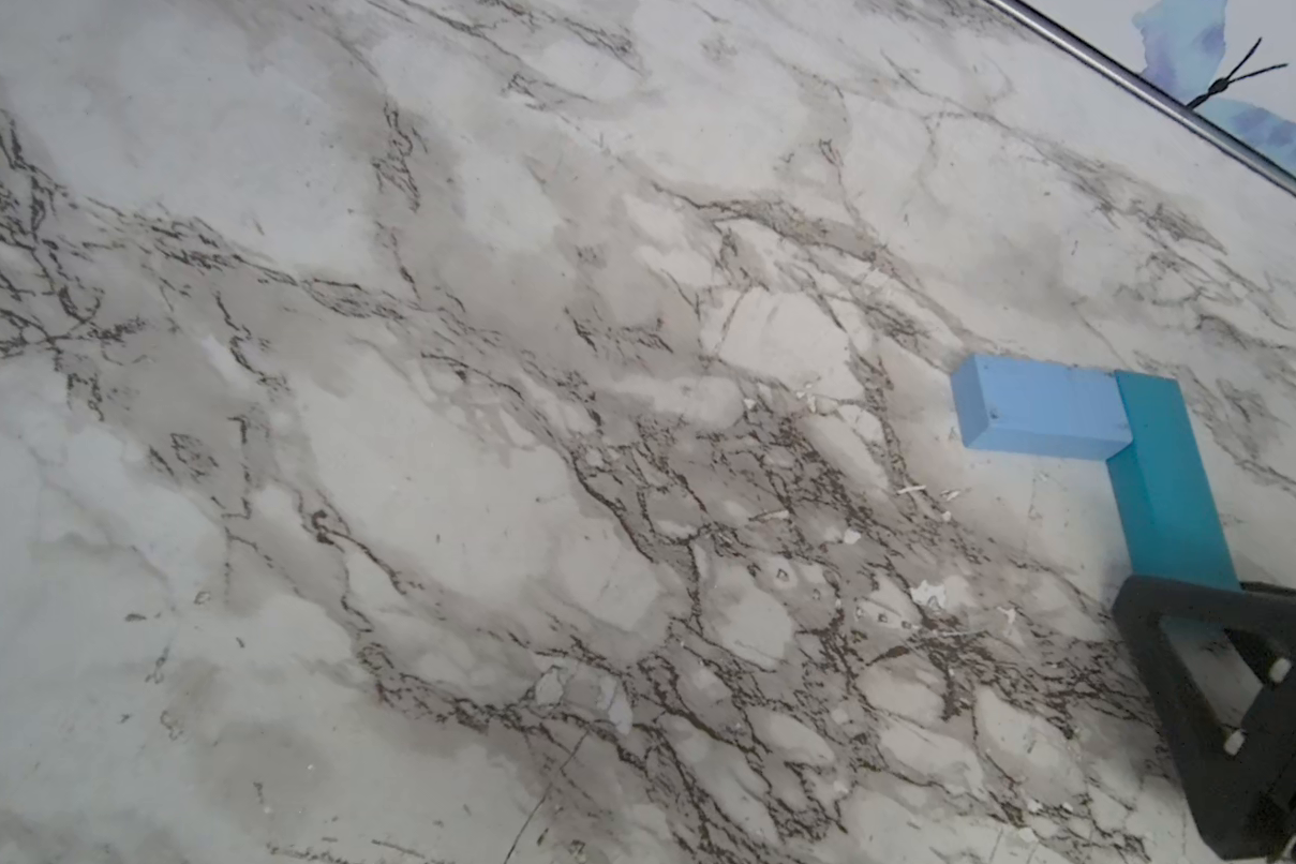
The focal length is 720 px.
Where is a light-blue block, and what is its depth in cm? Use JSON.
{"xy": [1030, 405], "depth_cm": 25.0}
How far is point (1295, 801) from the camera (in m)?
0.160
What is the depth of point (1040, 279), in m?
0.300
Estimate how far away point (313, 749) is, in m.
0.171
